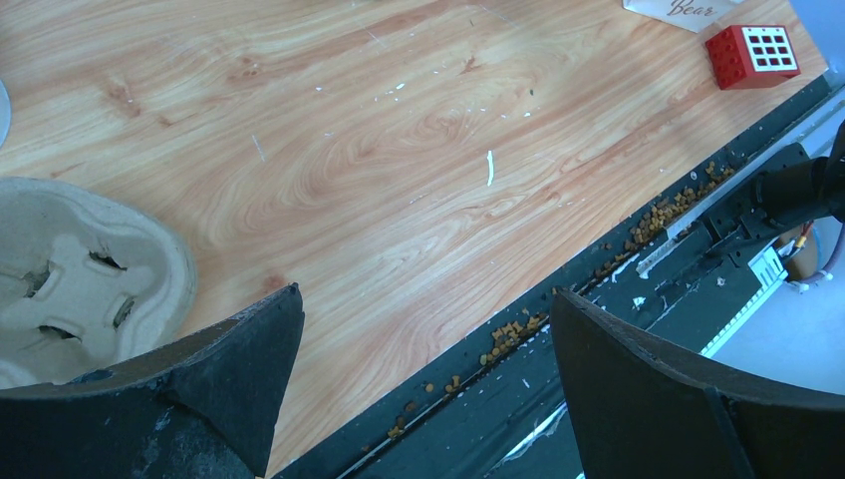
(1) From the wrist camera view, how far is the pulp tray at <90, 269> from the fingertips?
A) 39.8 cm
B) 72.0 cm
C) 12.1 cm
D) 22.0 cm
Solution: D
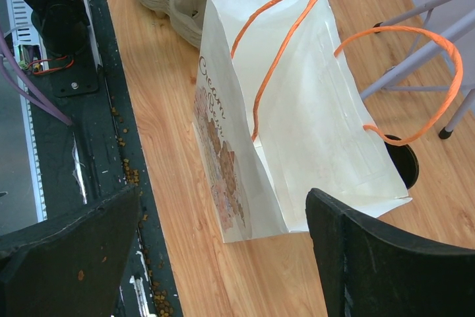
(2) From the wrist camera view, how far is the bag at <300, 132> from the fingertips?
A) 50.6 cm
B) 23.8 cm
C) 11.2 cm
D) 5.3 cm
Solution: B
